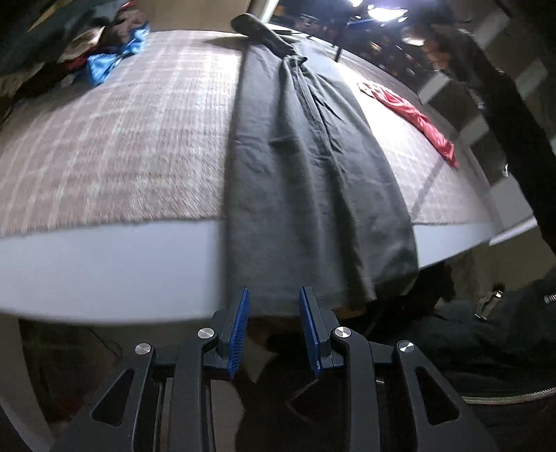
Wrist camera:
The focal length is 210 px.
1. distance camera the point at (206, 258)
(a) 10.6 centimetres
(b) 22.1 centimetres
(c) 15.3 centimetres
(c)
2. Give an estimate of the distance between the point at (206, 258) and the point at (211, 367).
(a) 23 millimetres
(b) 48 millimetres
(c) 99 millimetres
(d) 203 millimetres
(c)
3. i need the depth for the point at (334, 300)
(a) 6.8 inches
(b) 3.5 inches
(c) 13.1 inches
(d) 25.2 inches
(a)
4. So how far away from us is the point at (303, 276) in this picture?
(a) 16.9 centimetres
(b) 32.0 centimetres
(a)
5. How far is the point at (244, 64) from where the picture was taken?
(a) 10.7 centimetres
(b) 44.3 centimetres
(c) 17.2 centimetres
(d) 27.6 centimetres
(d)
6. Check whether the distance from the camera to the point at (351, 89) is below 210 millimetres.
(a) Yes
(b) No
(b)
